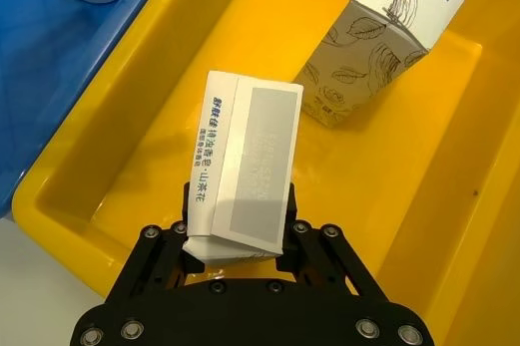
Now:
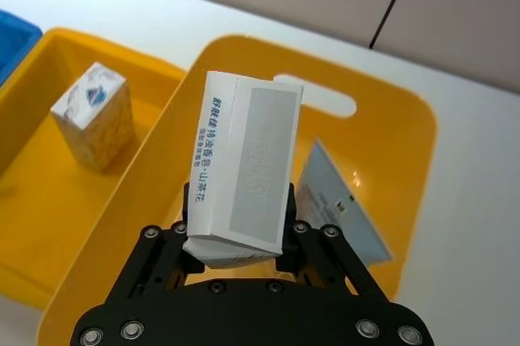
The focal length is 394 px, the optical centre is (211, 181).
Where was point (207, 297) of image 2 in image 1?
on the gripper
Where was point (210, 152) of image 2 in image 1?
moved
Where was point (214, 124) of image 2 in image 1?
moved
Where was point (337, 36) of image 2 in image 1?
out of view
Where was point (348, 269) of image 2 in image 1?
on the gripper
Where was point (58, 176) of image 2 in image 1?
hidden
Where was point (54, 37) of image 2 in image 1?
out of view
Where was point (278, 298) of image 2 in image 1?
on the gripper
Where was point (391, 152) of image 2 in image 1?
out of view
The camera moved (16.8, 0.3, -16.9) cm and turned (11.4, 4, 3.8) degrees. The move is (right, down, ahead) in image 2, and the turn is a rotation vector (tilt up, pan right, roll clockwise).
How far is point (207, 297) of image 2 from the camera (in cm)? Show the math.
Match in image 1: it moves with the camera, so can't triangulate
Depth by eye ≈ 12.1 cm
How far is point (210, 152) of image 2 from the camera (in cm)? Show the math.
Match in image 1: it moved, so can't triangulate
Depth by eye ≈ 15.4 cm
